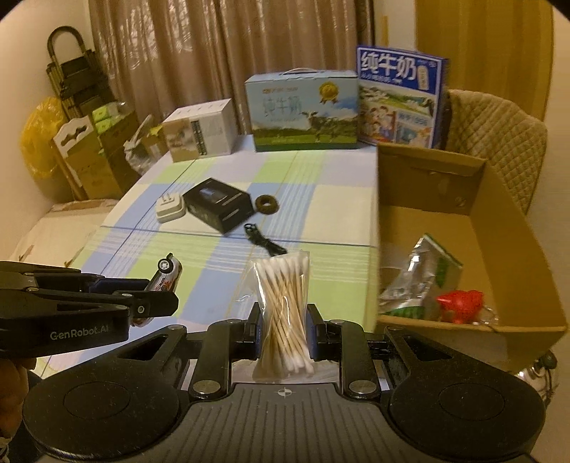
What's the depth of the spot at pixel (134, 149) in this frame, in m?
roughly 1.096 m
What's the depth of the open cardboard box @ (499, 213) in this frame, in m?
roughly 0.313 m
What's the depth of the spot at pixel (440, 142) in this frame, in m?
roughly 0.610 m
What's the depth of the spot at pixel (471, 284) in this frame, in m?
roughly 0.336 m
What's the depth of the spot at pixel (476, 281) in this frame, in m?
roughly 0.335 m
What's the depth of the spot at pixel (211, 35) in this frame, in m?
roughly 1.137 m
